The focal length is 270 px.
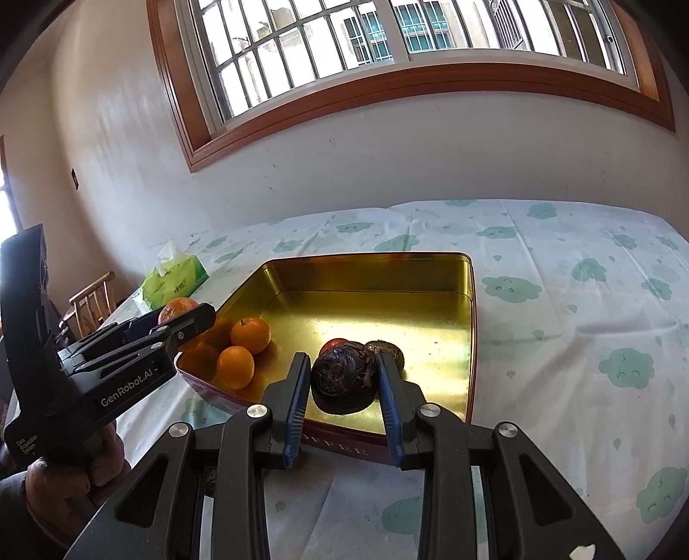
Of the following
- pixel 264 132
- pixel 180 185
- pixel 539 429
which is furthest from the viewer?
pixel 180 185

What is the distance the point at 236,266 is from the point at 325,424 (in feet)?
1.311

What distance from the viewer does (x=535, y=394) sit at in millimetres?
144

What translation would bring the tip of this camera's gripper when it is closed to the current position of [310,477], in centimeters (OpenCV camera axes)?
(-2.3, 8.7, 1.6)

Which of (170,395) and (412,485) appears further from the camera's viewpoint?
(170,395)

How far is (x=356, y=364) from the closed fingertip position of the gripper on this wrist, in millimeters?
21

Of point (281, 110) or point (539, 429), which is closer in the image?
point (539, 429)

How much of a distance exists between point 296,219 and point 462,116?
441 mm

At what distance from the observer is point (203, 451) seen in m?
0.062

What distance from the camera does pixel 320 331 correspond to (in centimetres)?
26.5

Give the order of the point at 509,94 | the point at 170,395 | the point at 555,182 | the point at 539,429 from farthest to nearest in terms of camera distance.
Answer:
the point at 555,182 > the point at 509,94 > the point at 170,395 > the point at 539,429

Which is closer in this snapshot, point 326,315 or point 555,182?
point 326,315

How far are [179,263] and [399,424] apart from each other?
0.457m

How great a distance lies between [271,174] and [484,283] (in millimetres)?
658

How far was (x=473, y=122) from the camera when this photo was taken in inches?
16.73

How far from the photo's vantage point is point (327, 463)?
0.500 ft

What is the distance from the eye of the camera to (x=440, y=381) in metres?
0.182

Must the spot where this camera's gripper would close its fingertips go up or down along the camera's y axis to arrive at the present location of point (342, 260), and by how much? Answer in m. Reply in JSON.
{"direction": "up", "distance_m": 0.071}

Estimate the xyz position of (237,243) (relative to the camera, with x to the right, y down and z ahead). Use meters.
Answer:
(-0.242, -0.114, 0.568)

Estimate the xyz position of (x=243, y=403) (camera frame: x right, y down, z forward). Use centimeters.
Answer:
(-6.8, 7.5, 15.9)

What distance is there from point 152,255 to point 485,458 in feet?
5.602

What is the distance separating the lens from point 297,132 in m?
0.586

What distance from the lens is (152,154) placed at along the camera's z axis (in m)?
0.789

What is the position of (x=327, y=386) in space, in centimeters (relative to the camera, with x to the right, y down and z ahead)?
(-0.7, 4.0, 10.8)

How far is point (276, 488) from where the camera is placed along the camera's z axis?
5.55 inches

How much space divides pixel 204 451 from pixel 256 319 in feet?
0.657

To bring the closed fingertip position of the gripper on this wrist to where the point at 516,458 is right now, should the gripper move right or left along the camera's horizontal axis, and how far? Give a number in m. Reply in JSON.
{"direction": "right", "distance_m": 0.047}
